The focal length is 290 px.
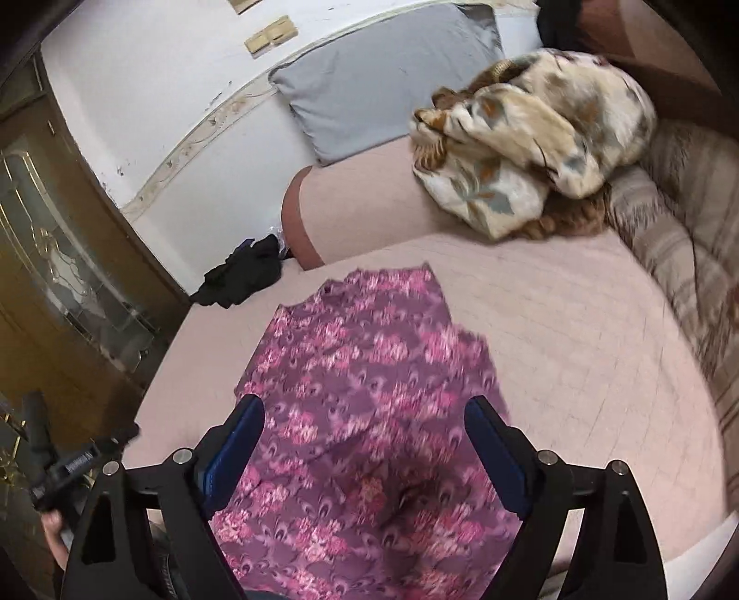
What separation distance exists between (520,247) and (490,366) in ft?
0.868

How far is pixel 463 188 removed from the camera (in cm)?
48.4

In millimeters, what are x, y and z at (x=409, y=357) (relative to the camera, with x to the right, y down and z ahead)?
(59, 51, 374)

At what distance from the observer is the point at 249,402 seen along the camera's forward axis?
99mm

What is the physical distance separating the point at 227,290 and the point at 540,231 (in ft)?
2.639

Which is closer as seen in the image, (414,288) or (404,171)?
(414,288)

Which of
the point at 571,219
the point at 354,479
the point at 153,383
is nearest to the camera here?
the point at 354,479

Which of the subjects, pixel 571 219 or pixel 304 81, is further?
pixel 304 81

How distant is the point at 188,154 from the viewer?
0.824 m

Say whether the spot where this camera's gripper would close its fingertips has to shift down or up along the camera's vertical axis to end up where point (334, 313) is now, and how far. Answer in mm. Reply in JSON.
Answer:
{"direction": "up", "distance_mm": 47}

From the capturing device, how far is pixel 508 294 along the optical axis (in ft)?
1.302

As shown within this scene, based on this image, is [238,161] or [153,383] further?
[238,161]

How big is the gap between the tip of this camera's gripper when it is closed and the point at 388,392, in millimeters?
235

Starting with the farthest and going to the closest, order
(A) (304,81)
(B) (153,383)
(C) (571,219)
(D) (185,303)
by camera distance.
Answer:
1. (D) (185,303)
2. (B) (153,383)
3. (A) (304,81)
4. (C) (571,219)

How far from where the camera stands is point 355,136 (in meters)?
0.647

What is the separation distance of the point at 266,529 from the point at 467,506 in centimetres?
23.6

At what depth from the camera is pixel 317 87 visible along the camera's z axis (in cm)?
57.6

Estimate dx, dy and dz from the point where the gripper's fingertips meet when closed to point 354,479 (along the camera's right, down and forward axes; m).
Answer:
(-0.014, 0.143, 0.154)

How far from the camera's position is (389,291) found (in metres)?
0.490

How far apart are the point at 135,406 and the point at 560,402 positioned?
1.441 metres

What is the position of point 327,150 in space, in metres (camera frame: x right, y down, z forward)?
(-0.107, -0.471, 0.689)

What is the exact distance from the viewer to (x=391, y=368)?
0.379 m

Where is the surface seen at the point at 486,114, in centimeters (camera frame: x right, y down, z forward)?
(20.3, -34.3, 35.4)

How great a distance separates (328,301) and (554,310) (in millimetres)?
405

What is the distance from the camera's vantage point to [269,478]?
320 mm

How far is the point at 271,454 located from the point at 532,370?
0.357 metres

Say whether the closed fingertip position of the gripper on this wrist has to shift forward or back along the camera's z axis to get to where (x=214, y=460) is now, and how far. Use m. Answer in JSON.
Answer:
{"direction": "back", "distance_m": 0.061}
